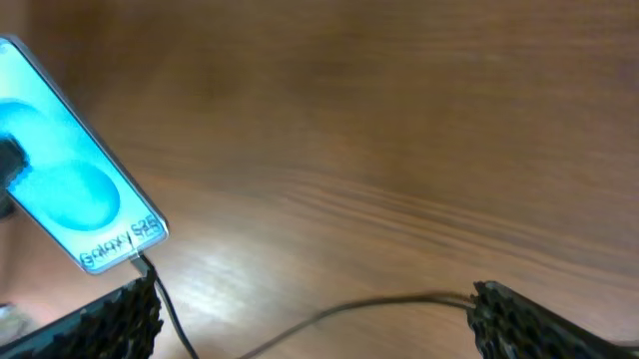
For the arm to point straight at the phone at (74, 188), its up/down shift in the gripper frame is 2 centimeters down.
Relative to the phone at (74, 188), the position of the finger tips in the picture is lower.
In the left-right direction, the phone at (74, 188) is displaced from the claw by 16 centimeters to the left.
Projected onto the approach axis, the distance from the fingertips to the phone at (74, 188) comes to 11 centimeters.
